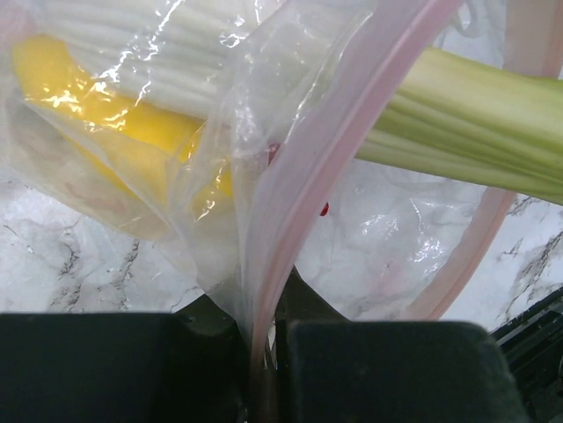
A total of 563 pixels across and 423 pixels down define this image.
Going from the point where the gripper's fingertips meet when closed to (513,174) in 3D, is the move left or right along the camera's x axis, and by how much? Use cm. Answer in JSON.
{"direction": "right", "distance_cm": 8.6}

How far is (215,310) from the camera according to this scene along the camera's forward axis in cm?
8.0

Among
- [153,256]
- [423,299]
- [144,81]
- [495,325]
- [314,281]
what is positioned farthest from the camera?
[495,325]

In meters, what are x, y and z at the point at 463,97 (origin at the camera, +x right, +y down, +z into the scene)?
(0.055, -0.036, 0.105)

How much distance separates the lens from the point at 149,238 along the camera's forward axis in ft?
0.695

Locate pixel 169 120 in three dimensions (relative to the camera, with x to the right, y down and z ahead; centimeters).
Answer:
(-6.2, -5.1, 18.5)

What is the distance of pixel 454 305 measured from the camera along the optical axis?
0.291 m

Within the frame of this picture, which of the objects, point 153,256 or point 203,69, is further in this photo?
point 153,256

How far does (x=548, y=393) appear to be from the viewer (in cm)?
32.3

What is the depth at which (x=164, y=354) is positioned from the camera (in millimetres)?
32

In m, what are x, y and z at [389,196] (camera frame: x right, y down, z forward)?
(0.081, -0.014, 0.264)

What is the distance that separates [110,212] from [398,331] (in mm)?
206

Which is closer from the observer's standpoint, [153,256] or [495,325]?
[153,256]

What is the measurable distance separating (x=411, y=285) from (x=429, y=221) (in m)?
0.054

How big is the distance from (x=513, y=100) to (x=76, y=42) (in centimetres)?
20.3

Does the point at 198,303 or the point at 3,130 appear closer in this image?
the point at 198,303

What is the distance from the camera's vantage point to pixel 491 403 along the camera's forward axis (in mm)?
30

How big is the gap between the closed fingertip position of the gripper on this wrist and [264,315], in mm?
70

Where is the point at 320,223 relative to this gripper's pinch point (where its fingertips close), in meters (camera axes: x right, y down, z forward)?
(0.033, -0.013, 0.099)

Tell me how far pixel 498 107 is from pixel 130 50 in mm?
178

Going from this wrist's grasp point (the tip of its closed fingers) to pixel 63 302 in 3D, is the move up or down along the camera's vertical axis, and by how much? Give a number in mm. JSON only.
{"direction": "down", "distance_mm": 33}

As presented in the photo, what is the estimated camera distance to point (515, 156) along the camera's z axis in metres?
0.111

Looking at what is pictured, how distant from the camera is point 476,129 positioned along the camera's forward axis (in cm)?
10.8

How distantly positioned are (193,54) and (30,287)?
0.163 metres

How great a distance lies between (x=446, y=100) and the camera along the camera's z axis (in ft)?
0.345

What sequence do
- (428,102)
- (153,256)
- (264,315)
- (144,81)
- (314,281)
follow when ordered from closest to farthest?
(264,315) → (428,102) → (144,81) → (153,256) → (314,281)
